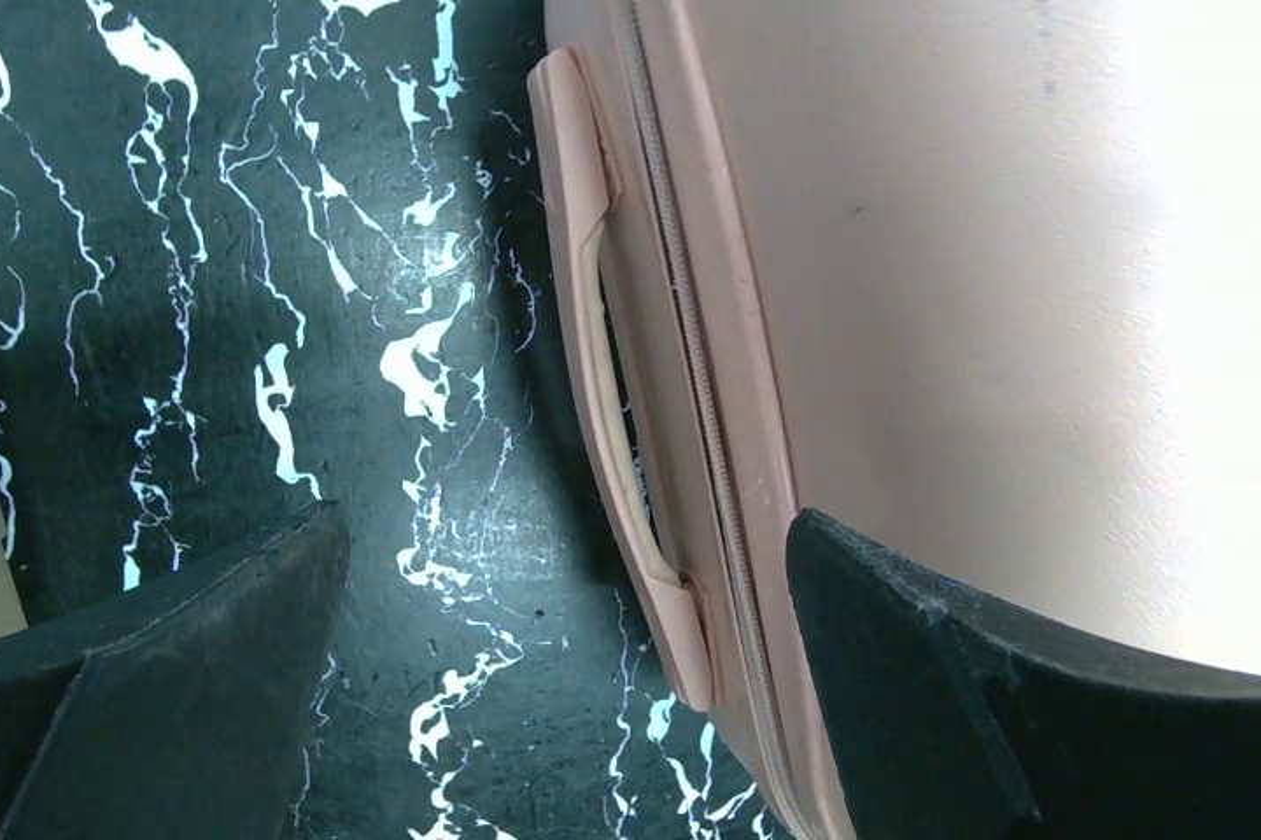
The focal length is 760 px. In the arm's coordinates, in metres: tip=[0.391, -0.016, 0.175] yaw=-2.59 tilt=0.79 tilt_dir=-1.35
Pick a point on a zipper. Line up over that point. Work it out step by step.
Zipper: at (736, 559)
Where the gripper would land: (443, 419)
Gap right in the picture: about 0.061 m
Gap up in the picture: about -0.026 m
Picture right, in the arm's axes = (cos(yaw), sin(yaw)) = (cos(-2.59), sin(-2.59)) = (-0.852, -0.524)
Picture up, in the arm's axes = (-sin(yaw), cos(yaw)) = (0.524, -0.852)
Move = gap right * picture right + gap up * picture up = 0.061 * (-0.852, -0.524) + (-0.026) * (0.524, -0.852) = (-0.066, -0.010) m
Goal = tip + move = (0.391, -0.016) + (-0.066, -0.010) = (0.325, -0.026) m
Length of the move = sqrt((-0.066)^2 + (-0.010)^2) = 0.067 m
Lined up to begin with (within 0.02 m)? 0.067 >= 0.02, so no
